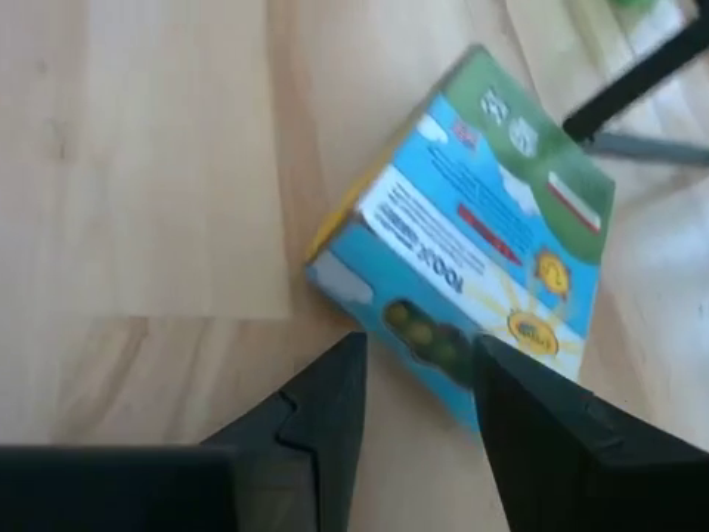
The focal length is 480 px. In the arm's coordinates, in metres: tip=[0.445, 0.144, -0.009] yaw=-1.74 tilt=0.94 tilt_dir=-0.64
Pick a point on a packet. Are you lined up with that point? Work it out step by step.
Packet: pixel (463, 251)
Going straight down, the gripper lands at: (431, 350)
Offset right in the image ≈ 0.000 m
Offset up in the image ≈ 0.019 m
Image right, in the arm's axes = (cos(yaw), sin(yaw)) = (cos(-1.74), sin(-1.74)) = (-0.168, -0.986)
Image up, in the arm's axes = (-sin(yaw), cos(yaw)) = (0.986, -0.168)
Move = offset right × image right + offset up × image up = 0.000 × (-0.168, -0.986) + 0.019 × (0.986, -0.168) = (0.019, -0.003) m
Goal = tip + move = (0.445, 0.144) + (0.019, -0.003) = (0.464, 0.141) m
Length of the move = √(0.019² + (-0.003)²) = 0.019 m
Lined up (within 0.02 m)? 0.019 < 0.02, so yes
